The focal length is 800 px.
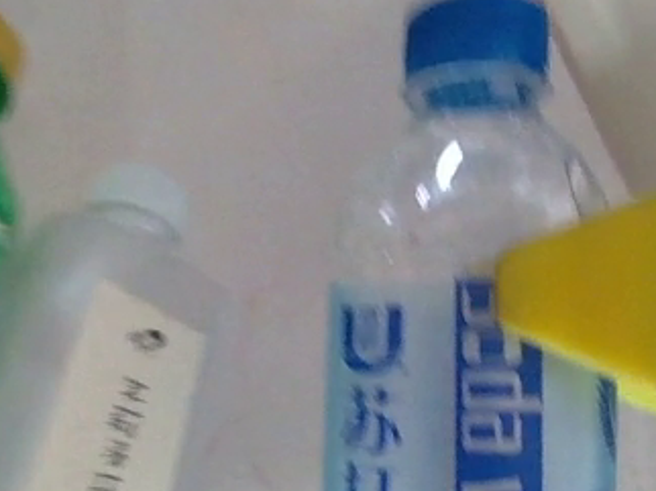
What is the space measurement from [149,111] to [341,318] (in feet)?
0.569

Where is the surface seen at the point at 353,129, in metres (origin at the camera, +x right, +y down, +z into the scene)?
(0.012, -0.055, 0.397)

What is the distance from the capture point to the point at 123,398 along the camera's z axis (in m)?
0.181

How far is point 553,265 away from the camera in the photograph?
0.468 ft

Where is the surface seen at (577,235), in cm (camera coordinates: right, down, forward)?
(4.3, -0.1, 14.0)

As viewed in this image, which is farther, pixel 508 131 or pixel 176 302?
pixel 176 302

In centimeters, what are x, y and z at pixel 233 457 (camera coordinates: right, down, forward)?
(-3.2, 7.3, 26.8)

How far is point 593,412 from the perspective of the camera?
0.490 feet

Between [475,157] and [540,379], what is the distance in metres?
0.047

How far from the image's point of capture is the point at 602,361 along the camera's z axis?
0.437 feet

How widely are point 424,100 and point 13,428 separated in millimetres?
112

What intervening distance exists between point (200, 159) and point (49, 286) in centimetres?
13.6

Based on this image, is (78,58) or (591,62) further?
(591,62)

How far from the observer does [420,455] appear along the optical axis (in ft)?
0.496

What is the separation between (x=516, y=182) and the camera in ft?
0.530

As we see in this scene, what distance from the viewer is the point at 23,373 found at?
0.568ft

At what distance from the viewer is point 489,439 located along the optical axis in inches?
5.82

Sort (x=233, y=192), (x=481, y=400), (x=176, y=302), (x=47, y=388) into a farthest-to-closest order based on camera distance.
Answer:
1. (x=233, y=192)
2. (x=176, y=302)
3. (x=47, y=388)
4. (x=481, y=400)

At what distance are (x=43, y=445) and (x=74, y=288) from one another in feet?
0.131

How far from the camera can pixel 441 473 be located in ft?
0.491

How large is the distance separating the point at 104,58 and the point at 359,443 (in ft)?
0.668

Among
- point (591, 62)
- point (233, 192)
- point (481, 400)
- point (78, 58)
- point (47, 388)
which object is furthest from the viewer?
point (591, 62)
